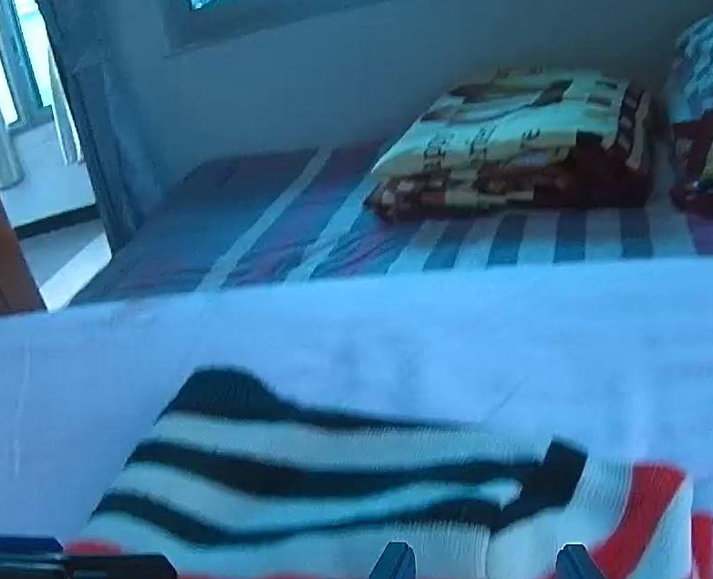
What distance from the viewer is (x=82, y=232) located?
3.881 meters

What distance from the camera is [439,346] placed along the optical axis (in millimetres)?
376

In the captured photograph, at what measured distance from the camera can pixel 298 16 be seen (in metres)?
1.841

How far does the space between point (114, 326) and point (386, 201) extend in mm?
813

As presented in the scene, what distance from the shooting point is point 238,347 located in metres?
0.435

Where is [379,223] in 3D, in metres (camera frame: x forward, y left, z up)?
(1.312, -0.043, 0.126)

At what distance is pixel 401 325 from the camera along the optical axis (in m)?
0.408

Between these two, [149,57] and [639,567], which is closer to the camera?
[639,567]

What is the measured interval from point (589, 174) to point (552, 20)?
743 millimetres

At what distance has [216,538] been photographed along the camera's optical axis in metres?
0.239

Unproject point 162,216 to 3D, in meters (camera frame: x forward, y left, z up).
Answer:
(1.757, 0.515, 0.201)

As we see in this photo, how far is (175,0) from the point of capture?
1.932m

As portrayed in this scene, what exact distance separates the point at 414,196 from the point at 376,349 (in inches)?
35.12

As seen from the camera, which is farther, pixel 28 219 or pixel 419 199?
pixel 28 219

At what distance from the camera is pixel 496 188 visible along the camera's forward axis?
1.181 metres

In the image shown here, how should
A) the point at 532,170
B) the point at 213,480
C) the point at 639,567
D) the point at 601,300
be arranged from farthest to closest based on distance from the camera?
the point at 532,170
the point at 601,300
the point at 213,480
the point at 639,567

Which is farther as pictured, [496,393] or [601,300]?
[601,300]

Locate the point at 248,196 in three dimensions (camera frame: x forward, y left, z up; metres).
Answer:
(1.704, 0.275, 0.237)

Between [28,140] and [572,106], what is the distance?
150.80 inches

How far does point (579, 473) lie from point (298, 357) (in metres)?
0.213

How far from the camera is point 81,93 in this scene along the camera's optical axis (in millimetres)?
1921

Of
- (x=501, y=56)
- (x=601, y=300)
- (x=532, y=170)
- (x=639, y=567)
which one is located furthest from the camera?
(x=501, y=56)

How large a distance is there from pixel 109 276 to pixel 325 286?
1.145 metres
